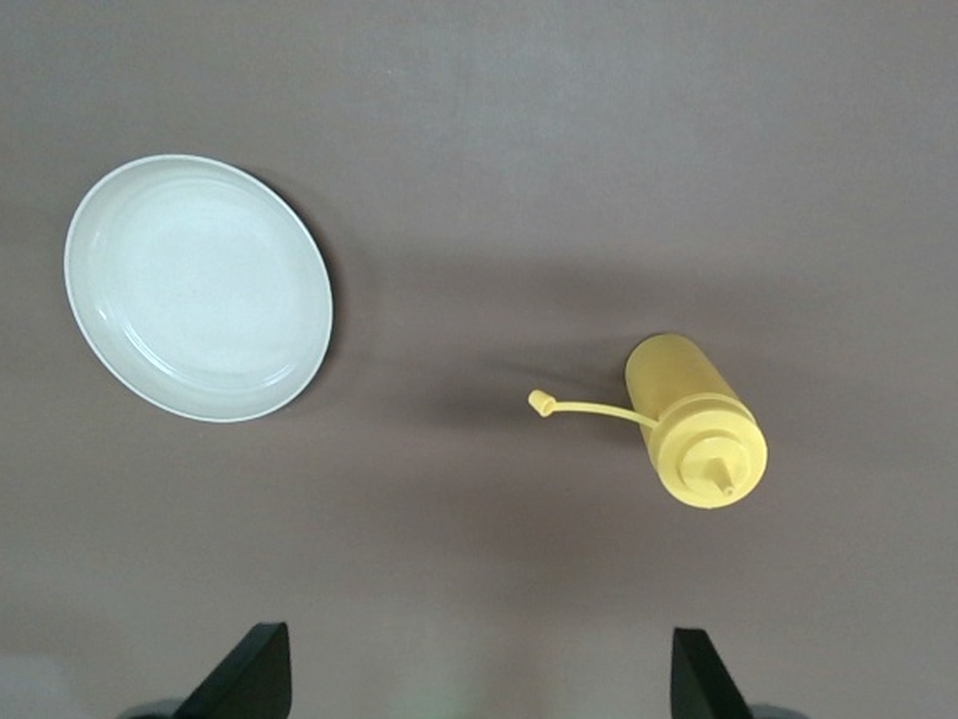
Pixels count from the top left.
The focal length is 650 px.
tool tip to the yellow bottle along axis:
0.19 m
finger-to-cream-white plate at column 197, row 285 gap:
0.44 m
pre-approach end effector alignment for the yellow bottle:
right by 0.11 m and up by 0.02 m
